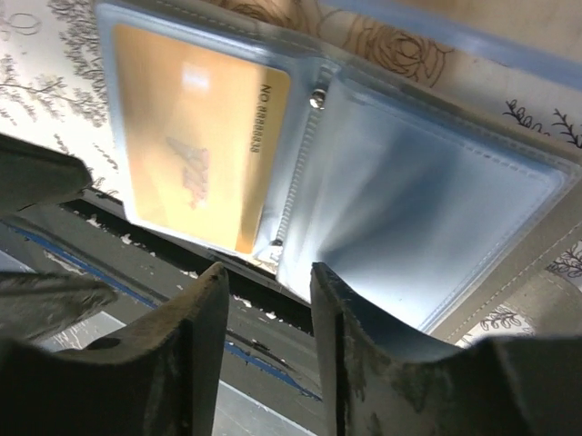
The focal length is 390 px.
Give the depth of the orange-yellow credit card relative to the camera.
11.8cm
What width must the gripper clear to close on the orange-yellow credit card?
5.4cm
the depth at the card holder seen at (x=424, y=195)?
10.9cm
how far away is the card holder seen at (x=424, y=195) from the orange-yellow credit card seen at (x=204, y=97)
7.0cm
